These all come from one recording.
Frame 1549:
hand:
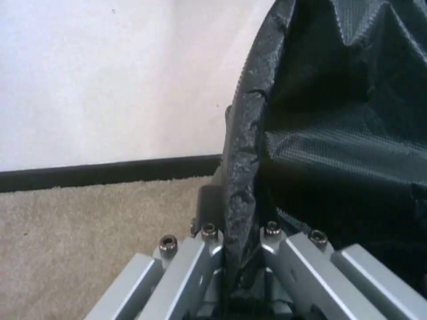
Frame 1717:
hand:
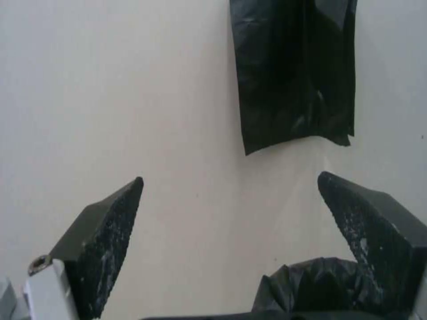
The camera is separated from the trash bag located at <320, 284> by 33.8 cm.
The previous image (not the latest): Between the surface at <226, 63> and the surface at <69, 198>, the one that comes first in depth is the surface at <226, 63>.
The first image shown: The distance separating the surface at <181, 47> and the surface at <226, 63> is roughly 9.6 cm.
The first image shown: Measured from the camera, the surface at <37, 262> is 48.0 cm away.
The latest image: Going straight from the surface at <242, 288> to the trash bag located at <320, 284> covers 30.4 cm.
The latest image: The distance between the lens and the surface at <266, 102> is 47.0 cm.
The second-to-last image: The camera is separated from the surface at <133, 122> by 51.5 cm.
